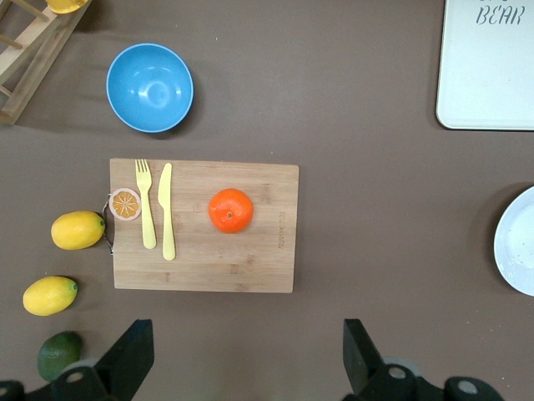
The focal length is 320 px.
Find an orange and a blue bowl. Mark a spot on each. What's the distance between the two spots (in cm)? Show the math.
Orange: at (230, 209), depth: about 52.2 cm
Blue bowl: at (148, 83), depth: about 54.2 cm
Difference in the image plane: about 25.4 cm
Depth difference = 54.2 - 52.2 = 2.0 cm
Distance = sqrt(difference in the image plane^2 + depth difference^2) = sqrt(25.4^2 + 2.0^2) = 25.5 cm
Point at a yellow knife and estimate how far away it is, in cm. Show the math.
Location: (163, 192)
Opposite edges: (164, 167), (168, 260)
Span in pixels = sqrt((168 - 164)^2 + (260 - 167)^2) = 93 px
Actual span: about 16.6 cm
Distance from the camera = focal length * actual span / span in pixels = 320 * 16.6 / 93 = 57.1 cm
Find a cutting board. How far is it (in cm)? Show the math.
Location: (249, 261)
Opposite edges: (114, 223), (295, 229)
Span in pixels = sqrt((295 - 114)^2 + (229 - 223)^2) = 181 px
Actual span: about 32.4 cm
Distance from the camera = focal length * actual span / span in pixels = 320 * 32.4 / 181 = 57.3 cm
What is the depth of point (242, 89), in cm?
56.2
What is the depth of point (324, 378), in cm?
64.8
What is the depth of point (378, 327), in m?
0.637
